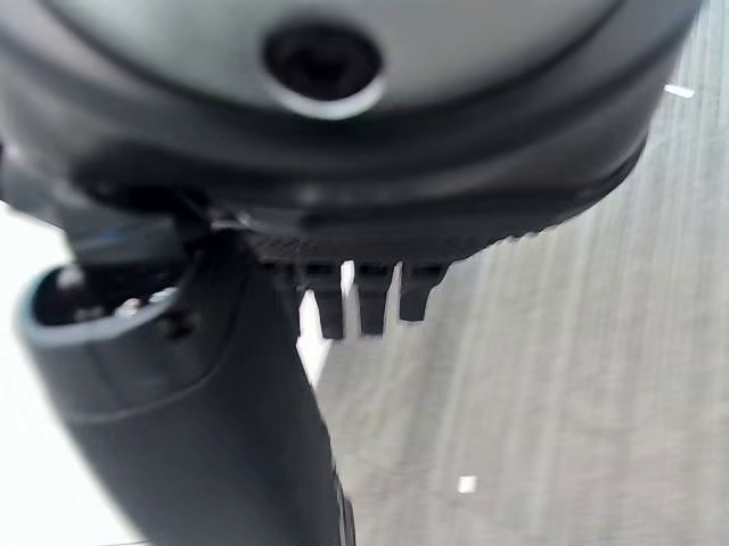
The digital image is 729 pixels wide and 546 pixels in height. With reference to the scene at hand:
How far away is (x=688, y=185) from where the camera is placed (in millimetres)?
583

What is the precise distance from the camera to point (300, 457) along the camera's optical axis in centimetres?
7.6

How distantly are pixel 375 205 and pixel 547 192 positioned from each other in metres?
0.03

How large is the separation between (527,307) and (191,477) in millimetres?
727

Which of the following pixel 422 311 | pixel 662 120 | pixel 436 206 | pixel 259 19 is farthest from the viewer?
pixel 662 120

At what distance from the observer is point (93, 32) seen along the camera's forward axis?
0.04 metres

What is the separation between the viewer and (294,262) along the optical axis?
90mm

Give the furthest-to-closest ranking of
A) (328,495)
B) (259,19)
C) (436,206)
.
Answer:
1. (328,495)
2. (436,206)
3. (259,19)

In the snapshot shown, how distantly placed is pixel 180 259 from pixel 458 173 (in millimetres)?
48

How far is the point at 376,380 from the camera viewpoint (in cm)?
87.5

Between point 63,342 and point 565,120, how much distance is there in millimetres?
83

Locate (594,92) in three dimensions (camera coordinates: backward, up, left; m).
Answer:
(-0.055, 0.031, -0.036)

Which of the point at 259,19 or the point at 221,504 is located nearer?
the point at 259,19

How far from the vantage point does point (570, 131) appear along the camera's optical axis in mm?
56

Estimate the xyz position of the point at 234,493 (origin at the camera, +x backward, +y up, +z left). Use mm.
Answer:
(-65, -39, 25)

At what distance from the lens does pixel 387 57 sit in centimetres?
4.5

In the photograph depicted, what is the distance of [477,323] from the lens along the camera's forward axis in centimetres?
74.9

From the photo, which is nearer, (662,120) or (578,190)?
(578,190)

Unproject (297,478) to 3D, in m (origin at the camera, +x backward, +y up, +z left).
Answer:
(-0.075, -0.042, 0.015)

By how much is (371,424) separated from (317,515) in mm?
818

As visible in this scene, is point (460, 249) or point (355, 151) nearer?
point (355, 151)

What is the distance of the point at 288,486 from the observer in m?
0.07

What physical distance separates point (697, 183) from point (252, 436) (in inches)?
31.46
